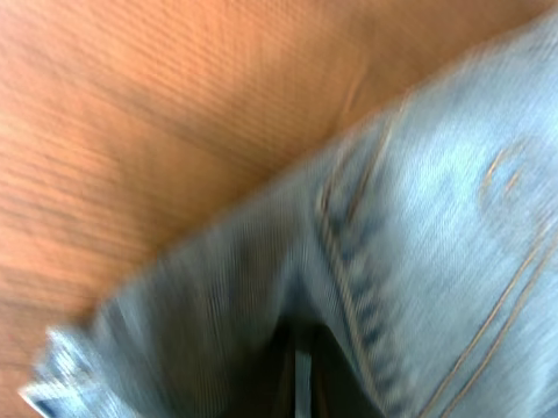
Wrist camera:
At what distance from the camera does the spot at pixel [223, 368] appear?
roughly 0.109 metres
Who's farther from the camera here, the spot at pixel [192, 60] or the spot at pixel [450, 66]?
the spot at pixel [450, 66]
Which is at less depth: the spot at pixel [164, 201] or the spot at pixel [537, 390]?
the spot at pixel [164, 201]
